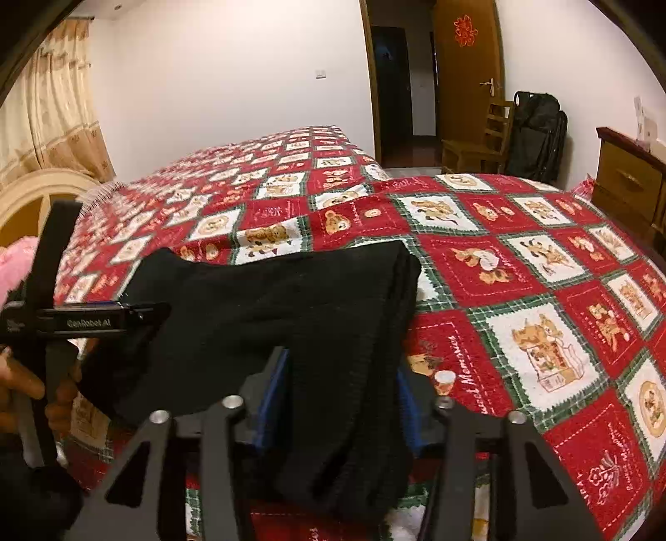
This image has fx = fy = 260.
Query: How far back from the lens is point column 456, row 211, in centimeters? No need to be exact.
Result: I'd estimate 27cm.
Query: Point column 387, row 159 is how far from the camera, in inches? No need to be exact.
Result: Point column 387, row 159 sits about 106in away.
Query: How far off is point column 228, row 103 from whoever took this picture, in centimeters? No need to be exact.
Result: That's 171cm.
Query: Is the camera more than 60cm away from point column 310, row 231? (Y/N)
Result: N
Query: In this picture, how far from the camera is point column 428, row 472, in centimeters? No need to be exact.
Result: It's about 8cm away.
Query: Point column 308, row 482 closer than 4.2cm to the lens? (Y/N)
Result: N
